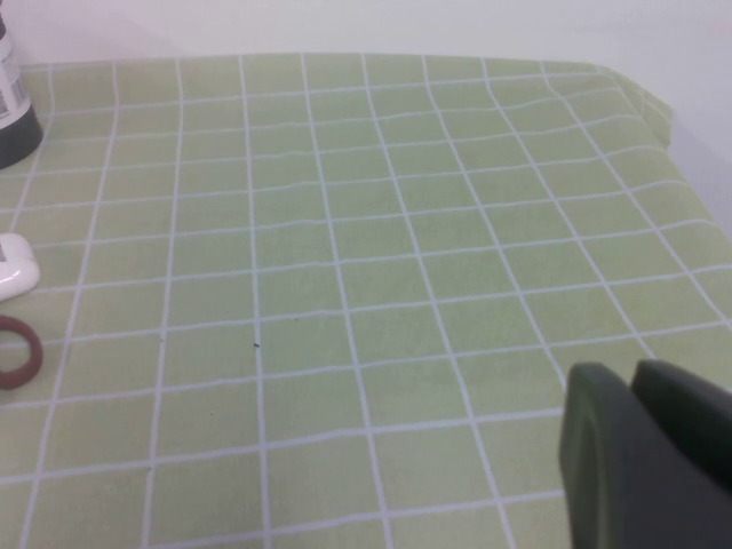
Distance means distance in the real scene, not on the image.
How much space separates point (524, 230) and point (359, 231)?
0.116 metres

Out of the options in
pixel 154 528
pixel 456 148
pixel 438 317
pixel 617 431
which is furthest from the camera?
pixel 456 148

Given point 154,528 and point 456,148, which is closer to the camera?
point 154,528

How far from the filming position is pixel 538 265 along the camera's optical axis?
1.503ft

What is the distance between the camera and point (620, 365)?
0.395 metres

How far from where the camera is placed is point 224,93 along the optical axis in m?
0.590

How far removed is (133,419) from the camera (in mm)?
349

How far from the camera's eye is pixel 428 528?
1.022 ft

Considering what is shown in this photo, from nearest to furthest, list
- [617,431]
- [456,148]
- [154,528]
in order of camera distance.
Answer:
[617,431] < [154,528] < [456,148]

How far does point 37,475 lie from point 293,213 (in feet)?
0.797

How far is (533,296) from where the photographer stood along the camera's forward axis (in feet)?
1.425

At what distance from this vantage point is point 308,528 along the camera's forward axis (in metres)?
0.309

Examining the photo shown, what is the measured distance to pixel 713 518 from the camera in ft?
0.228

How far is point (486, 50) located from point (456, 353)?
13.57 inches

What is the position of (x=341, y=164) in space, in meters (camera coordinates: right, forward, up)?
(-0.012, 0.536, 0.092)

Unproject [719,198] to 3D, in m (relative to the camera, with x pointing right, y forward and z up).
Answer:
(0.395, 0.754, 0.091)

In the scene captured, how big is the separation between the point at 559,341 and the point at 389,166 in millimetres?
202

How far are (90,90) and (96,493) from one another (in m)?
0.381

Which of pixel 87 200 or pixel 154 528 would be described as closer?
pixel 154 528

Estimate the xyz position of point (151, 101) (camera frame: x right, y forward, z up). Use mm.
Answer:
(-172, 581, 152)

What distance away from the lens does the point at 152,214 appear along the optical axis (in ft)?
1.582

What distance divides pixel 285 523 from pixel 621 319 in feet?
0.785

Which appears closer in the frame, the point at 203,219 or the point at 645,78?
the point at 203,219
